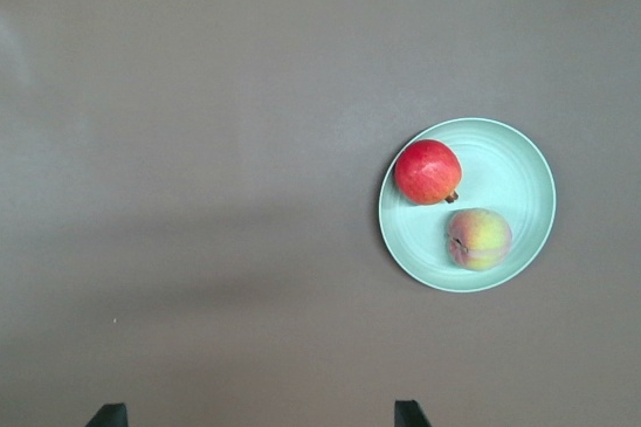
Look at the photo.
Is the breadth of the pale green plate at column 508, row 180 smaller than 13 centimetres? Return JSON.
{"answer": false}

How far away does the pale green plate at column 508, row 180 sit from the point where this was shot, in cm? Return JSON.
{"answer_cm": 58.6}

